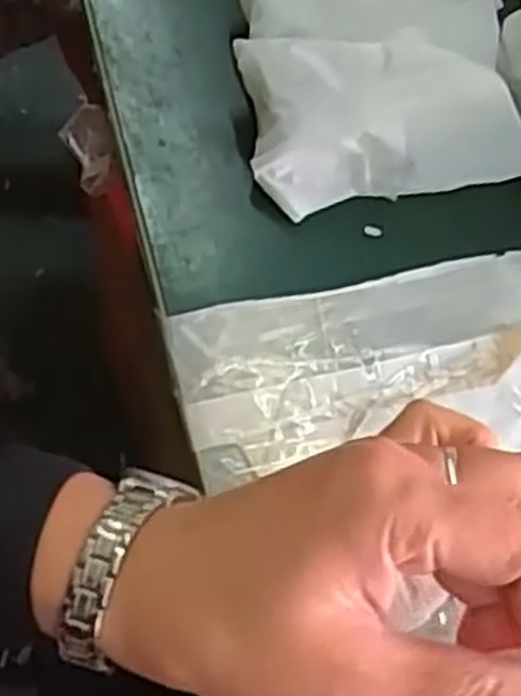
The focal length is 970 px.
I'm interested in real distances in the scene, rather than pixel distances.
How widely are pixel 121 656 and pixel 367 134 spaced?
9.09 inches

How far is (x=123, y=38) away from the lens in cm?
46.9

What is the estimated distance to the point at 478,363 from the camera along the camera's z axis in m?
0.39

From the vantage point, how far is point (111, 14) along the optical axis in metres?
0.48

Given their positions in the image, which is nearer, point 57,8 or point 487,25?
point 487,25

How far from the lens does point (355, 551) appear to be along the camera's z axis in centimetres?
25.8

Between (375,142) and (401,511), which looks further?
(375,142)

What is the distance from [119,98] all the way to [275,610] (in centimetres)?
27.2

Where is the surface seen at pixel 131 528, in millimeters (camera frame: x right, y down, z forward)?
(-38, 52, 288)

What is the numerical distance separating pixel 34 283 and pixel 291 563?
1.07m

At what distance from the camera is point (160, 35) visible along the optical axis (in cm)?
46.9

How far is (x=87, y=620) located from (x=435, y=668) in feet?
0.31

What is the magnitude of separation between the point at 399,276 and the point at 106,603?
0.19 metres

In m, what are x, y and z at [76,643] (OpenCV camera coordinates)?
(-0.052, 0.083, 0.281)

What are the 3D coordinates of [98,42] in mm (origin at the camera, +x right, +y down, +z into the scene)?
(-80, -149, 462)

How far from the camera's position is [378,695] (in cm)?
26.1

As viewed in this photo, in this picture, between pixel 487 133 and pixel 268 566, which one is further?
pixel 487 133

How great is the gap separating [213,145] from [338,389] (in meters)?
0.14

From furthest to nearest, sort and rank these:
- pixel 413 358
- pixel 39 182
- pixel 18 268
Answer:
pixel 39 182
pixel 18 268
pixel 413 358

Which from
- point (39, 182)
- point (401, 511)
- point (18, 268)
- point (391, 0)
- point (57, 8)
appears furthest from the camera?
point (39, 182)

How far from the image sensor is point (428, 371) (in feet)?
1.26

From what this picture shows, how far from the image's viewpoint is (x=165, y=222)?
1.356ft

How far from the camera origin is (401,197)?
0.43 meters
